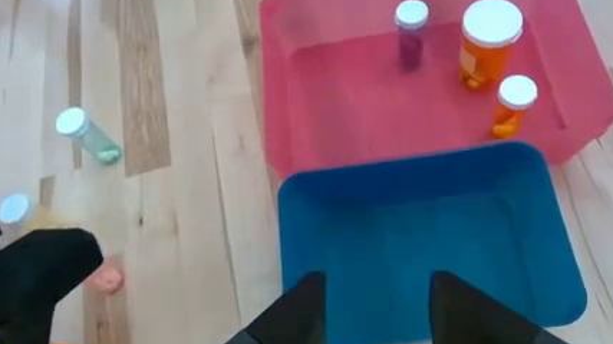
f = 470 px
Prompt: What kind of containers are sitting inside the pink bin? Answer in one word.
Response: Bottles

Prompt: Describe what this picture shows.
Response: A pink bin holding three white-capped bottles sits beside an empty blue bin on a light wooden surface, with more small items to the left and dark gripper parts at the bottom edge.

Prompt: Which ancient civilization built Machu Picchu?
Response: The Inca

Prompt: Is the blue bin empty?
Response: Yes, it's empty.

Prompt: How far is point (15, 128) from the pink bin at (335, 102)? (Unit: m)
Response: 0.343 m

